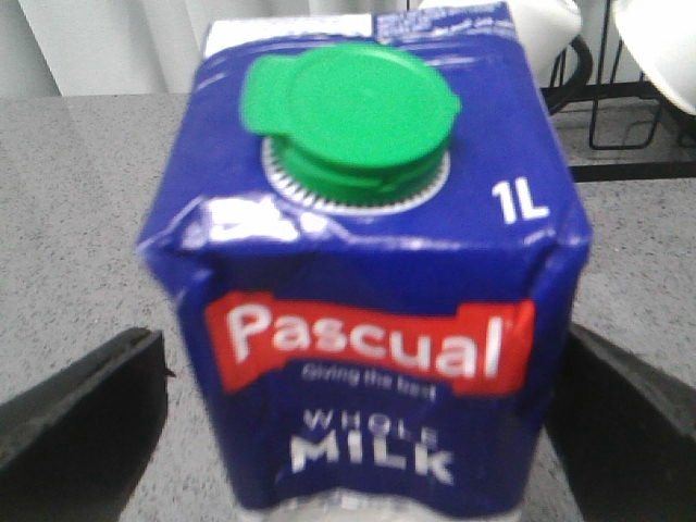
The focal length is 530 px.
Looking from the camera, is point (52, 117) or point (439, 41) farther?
point (52, 117)

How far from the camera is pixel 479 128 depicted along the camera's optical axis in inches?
3.73

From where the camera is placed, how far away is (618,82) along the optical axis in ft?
1.676

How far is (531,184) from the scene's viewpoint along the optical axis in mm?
87

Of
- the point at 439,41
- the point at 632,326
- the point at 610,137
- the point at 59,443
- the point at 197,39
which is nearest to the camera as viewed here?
the point at 59,443

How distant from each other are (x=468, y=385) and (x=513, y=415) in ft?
0.043

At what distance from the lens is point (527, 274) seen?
8.3 cm

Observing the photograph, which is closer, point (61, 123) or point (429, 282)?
point (429, 282)

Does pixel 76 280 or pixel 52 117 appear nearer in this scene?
pixel 76 280

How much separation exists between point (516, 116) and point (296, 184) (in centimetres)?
4.2

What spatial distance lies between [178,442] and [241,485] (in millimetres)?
166

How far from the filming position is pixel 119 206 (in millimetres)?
427

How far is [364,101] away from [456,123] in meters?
0.020

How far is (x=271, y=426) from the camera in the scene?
10.8cm

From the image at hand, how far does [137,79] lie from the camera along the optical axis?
57.9cm

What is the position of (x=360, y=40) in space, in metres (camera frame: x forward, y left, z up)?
(0.113, -0.002, 0.041)

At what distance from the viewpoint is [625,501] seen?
0.254 ft

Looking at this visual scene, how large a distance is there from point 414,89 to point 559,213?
30 mm

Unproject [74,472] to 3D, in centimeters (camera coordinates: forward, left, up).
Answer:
(7.3, 3.7, -3.2)

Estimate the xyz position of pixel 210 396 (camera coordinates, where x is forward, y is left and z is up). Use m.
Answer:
(0.101, 0.026, -0.030)

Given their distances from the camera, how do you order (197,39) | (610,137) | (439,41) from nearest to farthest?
1. (439,41)
2. (610,137)
3. (197,39)

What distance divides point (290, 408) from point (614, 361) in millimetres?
59

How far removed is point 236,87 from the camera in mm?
103
